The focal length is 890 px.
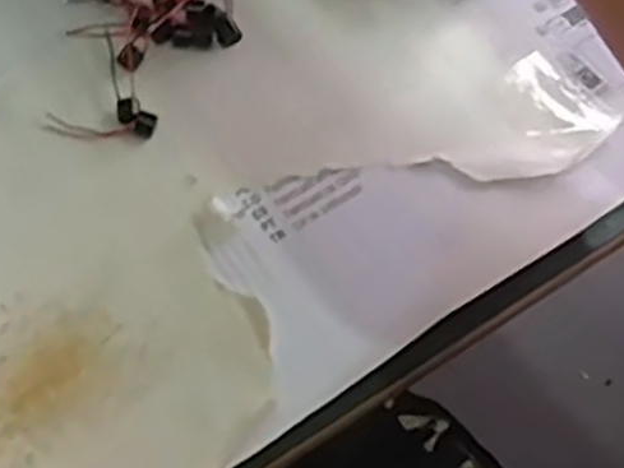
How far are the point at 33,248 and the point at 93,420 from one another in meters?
0.083

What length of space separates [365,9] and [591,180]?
0.137 m

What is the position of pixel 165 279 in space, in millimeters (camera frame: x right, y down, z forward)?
(-66, 21, 400)

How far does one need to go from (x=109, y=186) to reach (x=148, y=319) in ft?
0.220

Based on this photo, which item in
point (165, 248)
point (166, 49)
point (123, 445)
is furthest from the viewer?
point (166, 49)

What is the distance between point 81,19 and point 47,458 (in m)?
0.221

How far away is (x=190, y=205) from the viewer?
1.370 ft

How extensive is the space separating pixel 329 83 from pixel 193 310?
141 mm

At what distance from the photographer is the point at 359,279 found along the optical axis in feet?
1.391

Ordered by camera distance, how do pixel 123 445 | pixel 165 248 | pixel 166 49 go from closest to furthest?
1. pixel 123 445
2. pixel 165 248
3. pixel 166 49

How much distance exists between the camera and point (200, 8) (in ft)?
1.471

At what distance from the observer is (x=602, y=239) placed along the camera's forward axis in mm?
465

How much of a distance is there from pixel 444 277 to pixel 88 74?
0.195 m

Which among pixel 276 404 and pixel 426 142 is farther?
pixel 426 142

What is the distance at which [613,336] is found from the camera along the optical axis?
51.29 inches

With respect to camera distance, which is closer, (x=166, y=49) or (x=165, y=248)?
(x=165, y=248)

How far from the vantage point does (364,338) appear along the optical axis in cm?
41.2

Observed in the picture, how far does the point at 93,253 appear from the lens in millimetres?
398

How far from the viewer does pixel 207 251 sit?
0.410 m

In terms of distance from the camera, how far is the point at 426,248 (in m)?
0.439

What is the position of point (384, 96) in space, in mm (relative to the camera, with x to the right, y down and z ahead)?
(35, -70, 462)

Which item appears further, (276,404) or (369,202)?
(369,202)

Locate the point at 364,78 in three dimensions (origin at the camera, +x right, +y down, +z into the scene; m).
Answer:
(0.025, -0.079, 0.464)
